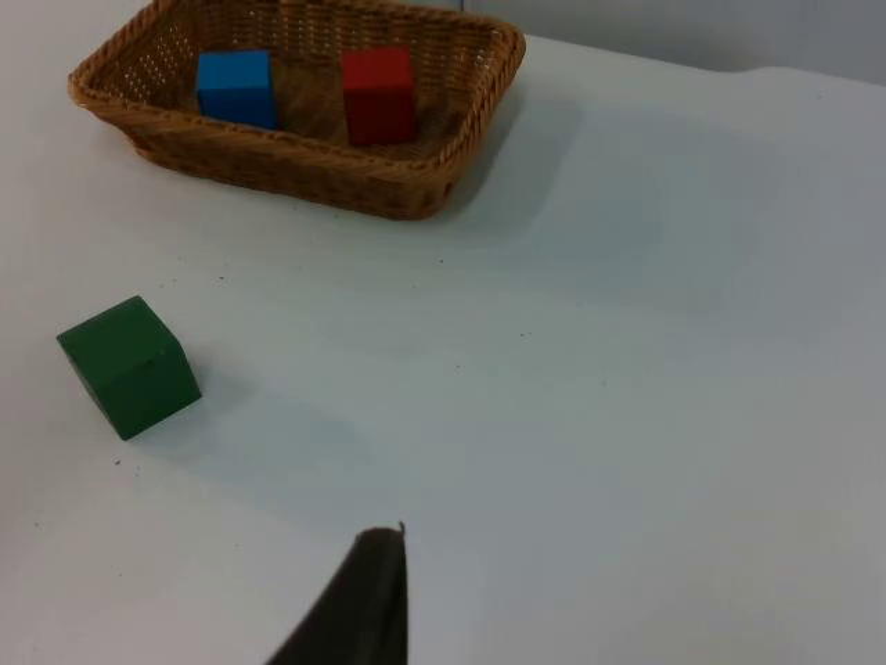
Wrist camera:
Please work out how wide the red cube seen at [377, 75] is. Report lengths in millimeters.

Roughly 49 millimeters.

